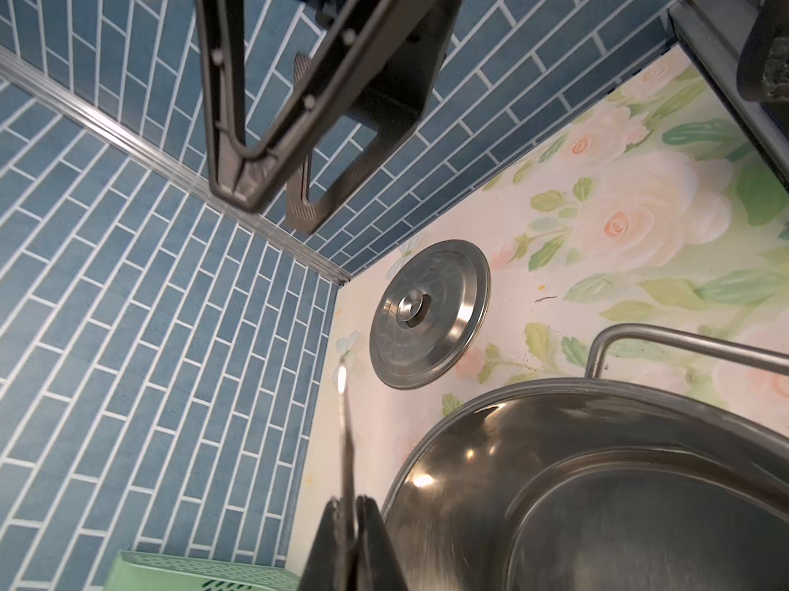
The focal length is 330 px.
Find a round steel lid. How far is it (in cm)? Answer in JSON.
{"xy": [432, 309], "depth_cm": 54.1}
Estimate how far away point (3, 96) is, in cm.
56.9
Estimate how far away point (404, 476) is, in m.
0.253
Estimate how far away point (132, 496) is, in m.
0.517
